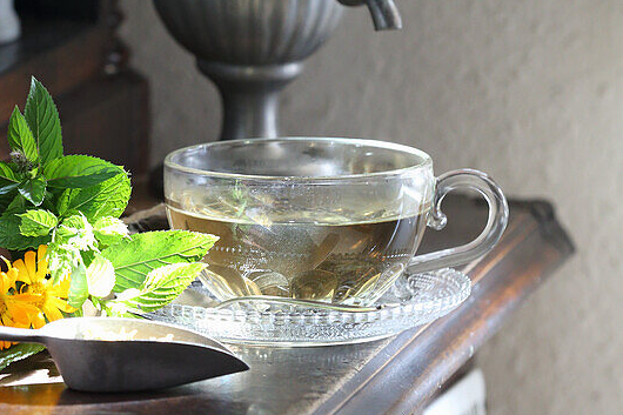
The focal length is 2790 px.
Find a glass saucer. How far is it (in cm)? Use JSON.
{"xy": [317, 316], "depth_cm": 106.1}
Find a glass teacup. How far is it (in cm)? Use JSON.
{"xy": [317, 215], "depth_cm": 105.7}
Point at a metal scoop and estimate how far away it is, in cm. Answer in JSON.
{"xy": [111, 350], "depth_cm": 101.8}
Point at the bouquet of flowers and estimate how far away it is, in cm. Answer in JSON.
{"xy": [9, 241], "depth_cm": 106.2}
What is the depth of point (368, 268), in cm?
106.8
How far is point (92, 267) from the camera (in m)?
1.054
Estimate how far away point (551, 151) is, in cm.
140.0
